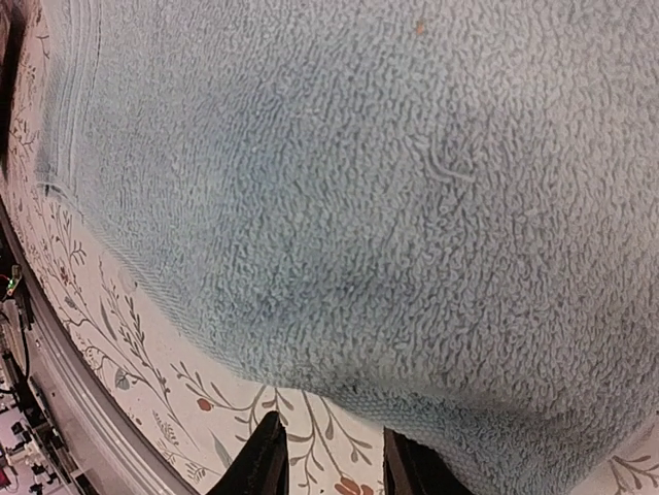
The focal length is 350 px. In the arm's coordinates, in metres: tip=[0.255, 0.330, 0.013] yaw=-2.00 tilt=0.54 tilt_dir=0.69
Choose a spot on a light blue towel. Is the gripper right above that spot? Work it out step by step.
Light blue towel: at (387, 203)
Going straight down, the gripper lands at: (346, 411)
Error right in the image ≈ 0.015 m
Error up in the image ≈ 0.064 m
Image right, in the arm's axes = (cos(yaw), sin(yaw)) = (cos(-2.00), sin(-2.00)) = (-0.416, -0.909)
Image up, in the arm's axes = (-sin(yaw), cos(yaw)) = (0.909, -0.416)
Move = error right × image right + error up × image up = 0.015 × (-0.416, -0.909) + 0.064 × (0.909, -0.416) = (0.052, -0.040) m
Goal = tip + move = (0.255, 0.330) + (0.052, -0.040) = (0.307, 0.290) m
Length of the move = √(0.052² + (-0.040)²) = 0.066 m
Lined up (within 0.02 m)? 0.066 ≥ 0.02, so no
